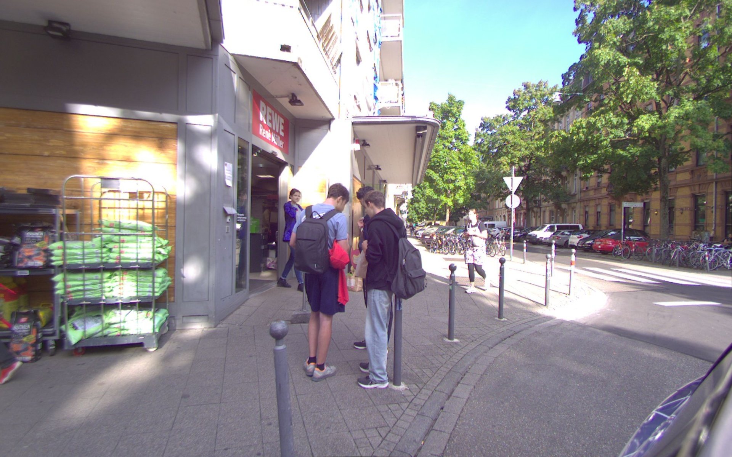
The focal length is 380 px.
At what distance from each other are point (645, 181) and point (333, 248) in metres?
25.7

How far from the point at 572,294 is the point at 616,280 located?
352cm

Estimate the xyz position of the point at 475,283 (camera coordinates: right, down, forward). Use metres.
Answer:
(2.42, 1.20, 8.00)

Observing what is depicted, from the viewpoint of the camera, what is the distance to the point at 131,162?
451 cm

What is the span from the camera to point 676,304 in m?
7.23

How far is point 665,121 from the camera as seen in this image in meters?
17.9

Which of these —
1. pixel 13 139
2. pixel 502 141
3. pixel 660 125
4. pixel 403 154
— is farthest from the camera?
pixel 502 141

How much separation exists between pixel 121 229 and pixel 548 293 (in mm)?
7734

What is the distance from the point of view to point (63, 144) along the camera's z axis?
4302mm

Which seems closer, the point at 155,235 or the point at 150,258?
the point at 150,258

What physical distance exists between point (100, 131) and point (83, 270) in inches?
64.9

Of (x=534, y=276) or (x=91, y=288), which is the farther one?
(x=534, y=276)

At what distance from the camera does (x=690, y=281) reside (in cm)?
1070

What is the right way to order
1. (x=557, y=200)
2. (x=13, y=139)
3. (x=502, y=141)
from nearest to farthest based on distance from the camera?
(x=13, y=139) < (x=502, y=141) < (x=557, y=200)

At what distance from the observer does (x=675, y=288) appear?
9284mm

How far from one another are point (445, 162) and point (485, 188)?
32.0 feet

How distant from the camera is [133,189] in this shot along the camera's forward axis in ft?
14.4

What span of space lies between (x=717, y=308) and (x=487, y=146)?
39.2 metres

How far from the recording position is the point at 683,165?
26.0 metres

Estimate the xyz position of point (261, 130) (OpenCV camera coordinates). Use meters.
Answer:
(-1.62, -1.46, 6.14)

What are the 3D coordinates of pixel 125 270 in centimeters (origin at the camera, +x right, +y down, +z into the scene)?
(-239, 45, 383)

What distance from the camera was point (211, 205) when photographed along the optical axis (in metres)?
4.76

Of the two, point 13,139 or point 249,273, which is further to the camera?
point 249,273
